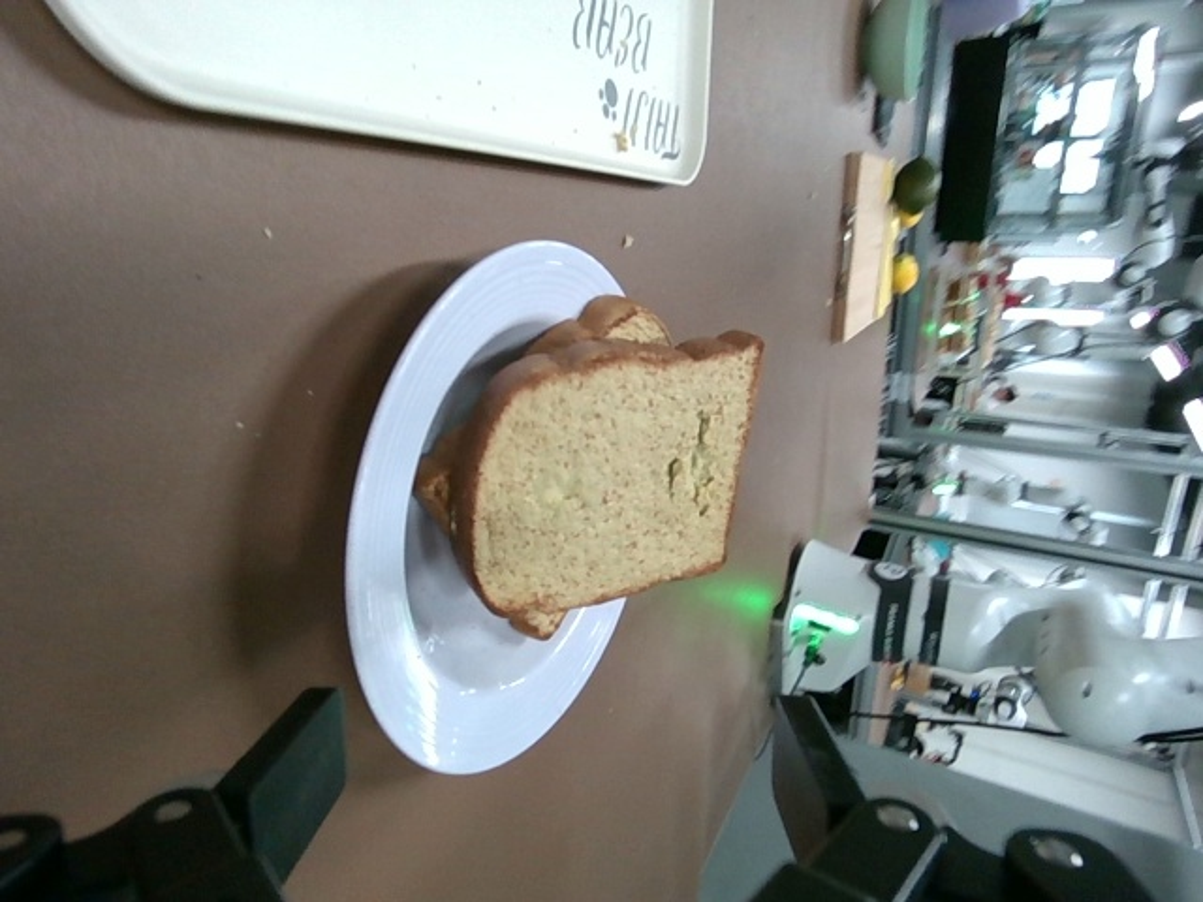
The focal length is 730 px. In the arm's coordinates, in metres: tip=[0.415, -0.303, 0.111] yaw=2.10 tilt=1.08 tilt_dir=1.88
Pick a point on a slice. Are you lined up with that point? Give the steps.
Slice: at (598, 446)
Where the gripper would land if lowered vertically: (227, 617)
Gap right in the picture ≈ 0.117 m
Gap up in the picture ≈ 0.032 m
Picture right, in the arm's axes = (cos(yaw), sin(yaw)) = (cos(2.10), sin(2.10)) = (-0.505, 0.863)
Picture up, in the arm's axes = (-sin(yaw), cos(yaw)) = (-0.863, -0.505)
Move = gap right · picture right + gap up · picture up = 0.117 · (-0.505, 0.863) + 0.032 · (-0.863, -0.505) = (-0.087, 0.085) m
New position = tip + move = (0.415, -0.303) + (-0.087, 0.085) = (0.328, -0.218) m
Distance to move = √((-0.087)² + 0.085²) = 0.122 m
Lined up (within 0.02 m)? 0.122 ≥ 0.02, so no
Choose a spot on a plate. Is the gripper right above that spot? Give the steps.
Plate: at (465, 694)
Where the gripper would land if lowered vertically: (227, 617)
Gap right in the picture ≈ 0.079 m
Gap up in the picture ≈ -0.067 m
Picture right, in the arm's axes = (cos(yaw), sin(yaw)) = (cos(2.10), sin(2.10)) = (-0.505, 0.863)
Picture up, in the arm's axes = (-sin(yaw), cos(yaw)) = (-0.863, -0.505)
Move = gap right · picture right + gap up · picture up = 0.079 · (-0.505, 0.863) + (-0.067) · (-0.863, -0.505) = (0.018, 0.102) m
New position = tip + move = (0.415, -0.303) + (0.018, 0.102) = (0.433, -0.201) m
Distance to move = √(0.018² + 0.102²) = 0.104 m
Lined up (within 0.02 m)? 0.104 ≥ 0.02, so no
